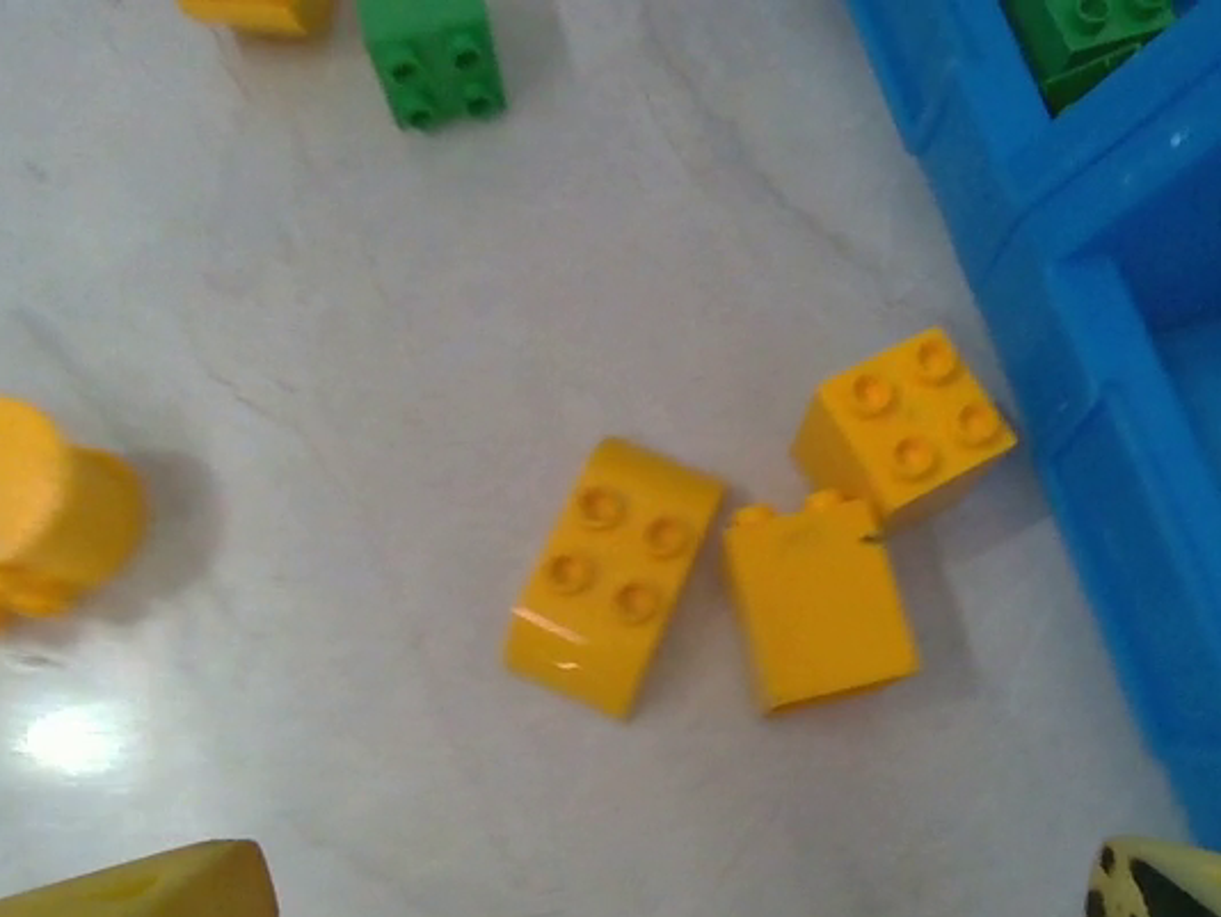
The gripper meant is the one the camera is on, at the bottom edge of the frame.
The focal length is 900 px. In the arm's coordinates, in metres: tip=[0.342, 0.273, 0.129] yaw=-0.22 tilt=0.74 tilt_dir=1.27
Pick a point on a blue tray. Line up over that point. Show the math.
Blue tray: pixel (1192, 275)
Where the gripper would land: (644, 848)
Gap right in the image ≈ 0.120 m
Gap up in the image ≈ 0.121 m
Image right, in the arm's axes = (cos(yaw), sin(yaw)) = (cos(-0.22), sin(-0.22)) = (0.976, -0.218)
Image up, in the arm's axes = (-sin(yaw), cos(yaw)) = (0.218, 0.976)
Move = gap right · image right + gap up · image up = 0.120 · (0.976, -0.218) + 0.121 · (0.218, 0.976) = (0.143, 0.092) m
New position = tip + move = (0.342, 0.273) + (0.143, 0.092) = (0.485, 0.365) m
Length of the move = √(0.143² + 0.092²) = 0.170 m
Lined up to begin with (within 0.02 m)? 0.170 ≥ 0.02, so no
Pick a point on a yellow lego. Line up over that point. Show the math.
Yellow lego: pixel (593, 611)
Where the gripper would land: (644, 848)
Gap right in the image ≈ -0.012 m
Gap up in the image ≈ 0.051 m
Image right, in the arm's axes = (cos(yaw), sin(yaw)) = (cos(-0.22), sin(-0.22)) = (0.976, -0.218)
Image up, in the arm's axes = (-sin(yaw), cos(yaw)) = (0.218, 0.976)
Move = gap right · image right + gap up · image up = -0.012 · (0.976, -0.218) + 0.051 · (0.218, 0.976) = (-0.001, 0.052) m
New position = tip + move = (0.342, 0.273) + (-0.001, 0.052) = (0.341, 0.325) m
Length of the move = √((-0.001)² + 0.052²) = 0.052 m
Lined up to begin with (within 0.02 m)? 0.052 ≥ 0.02, so no
